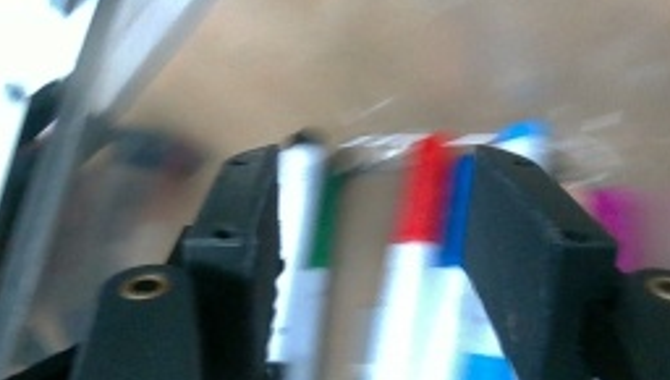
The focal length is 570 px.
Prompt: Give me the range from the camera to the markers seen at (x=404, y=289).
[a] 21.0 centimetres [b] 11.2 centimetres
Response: a

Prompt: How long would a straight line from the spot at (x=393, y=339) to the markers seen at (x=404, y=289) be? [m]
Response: 0.018 metres.

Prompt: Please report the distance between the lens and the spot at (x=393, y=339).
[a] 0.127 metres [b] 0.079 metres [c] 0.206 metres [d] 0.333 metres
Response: c

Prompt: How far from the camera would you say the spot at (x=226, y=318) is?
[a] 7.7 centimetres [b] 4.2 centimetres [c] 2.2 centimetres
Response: a

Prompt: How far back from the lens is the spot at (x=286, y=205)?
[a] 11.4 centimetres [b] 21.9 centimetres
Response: b

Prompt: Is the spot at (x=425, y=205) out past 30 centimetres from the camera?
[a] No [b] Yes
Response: a

